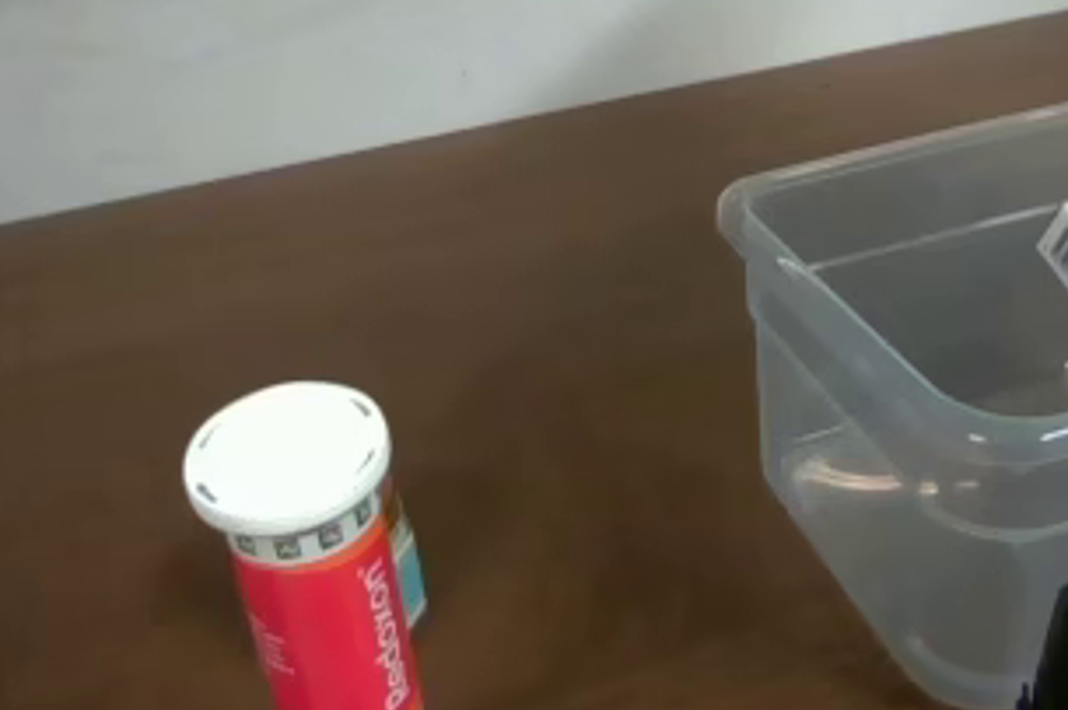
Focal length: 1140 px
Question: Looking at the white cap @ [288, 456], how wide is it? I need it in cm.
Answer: 3.3

